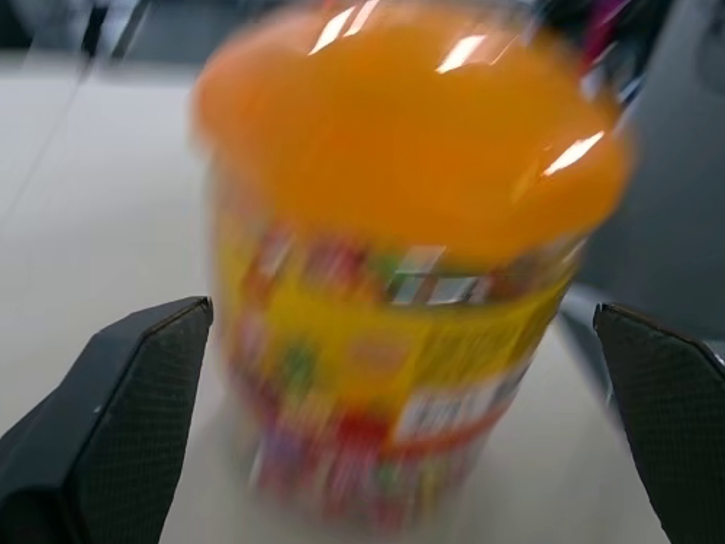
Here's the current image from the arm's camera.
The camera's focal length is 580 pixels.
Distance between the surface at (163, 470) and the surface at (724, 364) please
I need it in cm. 7.3
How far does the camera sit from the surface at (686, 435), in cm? 7.3
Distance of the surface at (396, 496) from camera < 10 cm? no
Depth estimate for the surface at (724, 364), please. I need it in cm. 6.9
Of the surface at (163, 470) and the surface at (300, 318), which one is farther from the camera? surface at (300, 318)
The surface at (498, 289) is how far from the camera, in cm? 15.4
